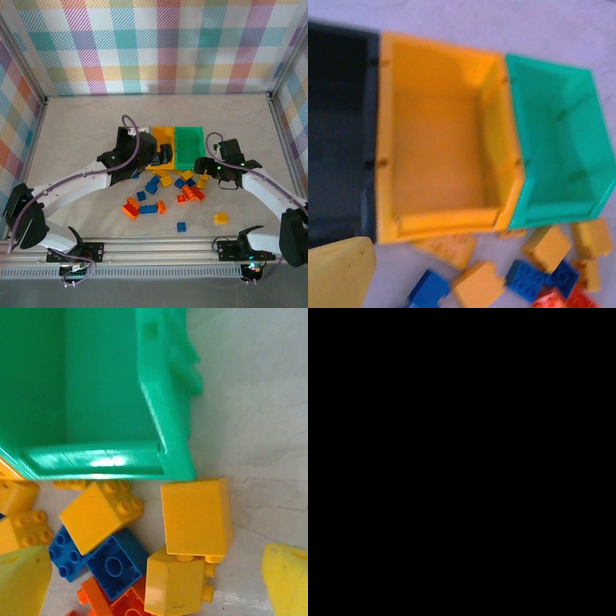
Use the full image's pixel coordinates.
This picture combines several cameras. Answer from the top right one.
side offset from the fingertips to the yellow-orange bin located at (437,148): 6.9 cm to the left
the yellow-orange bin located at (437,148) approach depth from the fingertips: 19.3 cm
